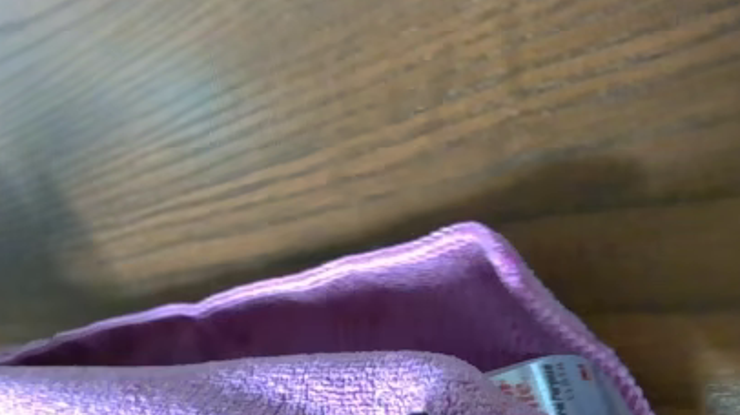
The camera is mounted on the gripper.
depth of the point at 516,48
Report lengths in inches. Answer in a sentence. The point at 516,48 sits 6.2 in from the camera.
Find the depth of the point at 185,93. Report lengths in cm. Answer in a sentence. The point at 185,93 sits 24.7 cm from the camera.
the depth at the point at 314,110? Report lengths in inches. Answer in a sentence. The point at 314,110 lies at roughly 8.0 in from the camera.
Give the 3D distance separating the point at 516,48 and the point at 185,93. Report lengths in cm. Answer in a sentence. The straight-line distance between the point at 516,48 and the point at 185,93 is 14.3 cm.
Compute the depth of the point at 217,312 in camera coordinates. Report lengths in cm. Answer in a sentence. Along the camera's viewing axis, the point at 217,312 is 20.5 cm out.
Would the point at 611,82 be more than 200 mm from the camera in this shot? No
